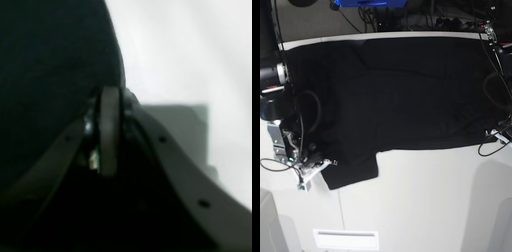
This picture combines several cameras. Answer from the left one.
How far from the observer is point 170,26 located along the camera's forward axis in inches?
6.68

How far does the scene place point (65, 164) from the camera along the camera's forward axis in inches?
2.84

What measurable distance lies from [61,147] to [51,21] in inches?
4.81

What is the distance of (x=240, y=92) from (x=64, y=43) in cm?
13.3

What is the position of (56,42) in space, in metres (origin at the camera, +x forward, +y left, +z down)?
(0.161, 0.052, -0.062)

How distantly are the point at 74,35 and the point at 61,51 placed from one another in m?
0.015

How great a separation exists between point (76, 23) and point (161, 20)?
65 millimetres

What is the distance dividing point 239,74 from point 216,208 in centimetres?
13.7

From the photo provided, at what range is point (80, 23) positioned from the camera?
0.527ft

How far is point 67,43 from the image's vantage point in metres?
0.161

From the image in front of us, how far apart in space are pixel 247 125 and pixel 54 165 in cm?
14.7

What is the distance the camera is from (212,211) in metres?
0.056

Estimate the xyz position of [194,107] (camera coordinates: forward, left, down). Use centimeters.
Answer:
(17.1, -5.2, -1.4)

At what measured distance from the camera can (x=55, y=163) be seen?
7.3 cm

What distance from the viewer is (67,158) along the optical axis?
0.075 m

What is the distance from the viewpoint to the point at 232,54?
0.543 feet

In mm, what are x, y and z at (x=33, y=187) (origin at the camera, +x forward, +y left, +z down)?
(63, 27, 18)

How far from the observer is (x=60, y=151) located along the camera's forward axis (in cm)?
7.9
